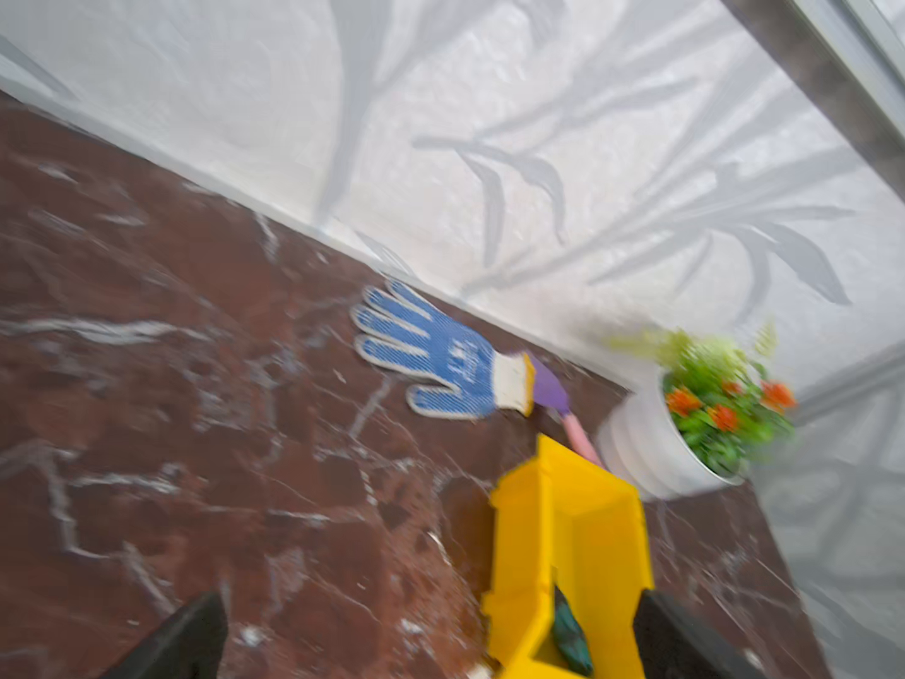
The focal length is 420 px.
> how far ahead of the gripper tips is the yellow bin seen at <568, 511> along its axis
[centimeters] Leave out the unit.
26.3
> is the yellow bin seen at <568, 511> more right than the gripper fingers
Yes
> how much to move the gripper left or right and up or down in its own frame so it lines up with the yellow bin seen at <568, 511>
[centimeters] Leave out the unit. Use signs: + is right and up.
[14.1, -22.0]
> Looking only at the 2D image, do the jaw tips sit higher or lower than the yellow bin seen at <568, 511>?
Lower
